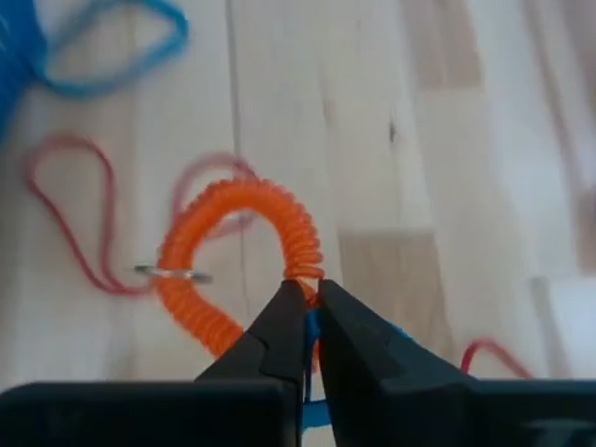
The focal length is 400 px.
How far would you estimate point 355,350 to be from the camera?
6.8 cm

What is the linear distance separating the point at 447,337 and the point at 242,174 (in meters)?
0.12

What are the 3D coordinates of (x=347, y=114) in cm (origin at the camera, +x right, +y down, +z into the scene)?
(2.4, -5.3, 19.8)

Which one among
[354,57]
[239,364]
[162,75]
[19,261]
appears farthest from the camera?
[354,57]

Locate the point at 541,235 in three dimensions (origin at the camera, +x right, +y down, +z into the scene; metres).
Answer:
(0.118, 0.006, 0.201)

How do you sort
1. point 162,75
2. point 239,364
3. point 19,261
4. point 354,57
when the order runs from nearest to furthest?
point 239,364, point 19,261, point 162,75, point 354,57

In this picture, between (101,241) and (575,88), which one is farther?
(575,88)

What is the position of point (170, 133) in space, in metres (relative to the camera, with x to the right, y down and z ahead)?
(-0.058, -0.041, 0.179)

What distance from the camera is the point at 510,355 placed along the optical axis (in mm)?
182

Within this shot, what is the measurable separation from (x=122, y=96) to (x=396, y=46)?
141mm

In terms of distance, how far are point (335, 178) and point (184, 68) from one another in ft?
0.29

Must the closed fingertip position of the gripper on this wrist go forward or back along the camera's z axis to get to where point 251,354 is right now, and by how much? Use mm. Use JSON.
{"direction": "back", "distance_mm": 45}

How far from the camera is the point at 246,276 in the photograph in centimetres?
16.9

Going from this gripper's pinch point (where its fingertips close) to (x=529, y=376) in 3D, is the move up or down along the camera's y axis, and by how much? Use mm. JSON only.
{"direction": "down", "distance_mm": 48}

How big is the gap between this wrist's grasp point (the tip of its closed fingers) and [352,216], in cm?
8.1

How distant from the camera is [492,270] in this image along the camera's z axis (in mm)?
191

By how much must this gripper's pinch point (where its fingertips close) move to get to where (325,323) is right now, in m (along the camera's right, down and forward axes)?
(0.002, 0.001, -0.023)

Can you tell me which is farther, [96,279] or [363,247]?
[363,247]

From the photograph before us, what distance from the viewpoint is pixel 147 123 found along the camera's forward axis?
0.584 ft

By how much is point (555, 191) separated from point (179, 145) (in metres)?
0.19

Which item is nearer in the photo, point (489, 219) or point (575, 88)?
point (489, 219)

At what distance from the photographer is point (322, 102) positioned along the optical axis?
197 millimetres

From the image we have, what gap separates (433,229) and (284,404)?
17.0 centimetres

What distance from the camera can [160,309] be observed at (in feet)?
0.52

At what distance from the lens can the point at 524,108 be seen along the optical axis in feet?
0.72

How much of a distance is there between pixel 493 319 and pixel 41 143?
0.702 feet

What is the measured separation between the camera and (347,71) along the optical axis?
205 millimetres
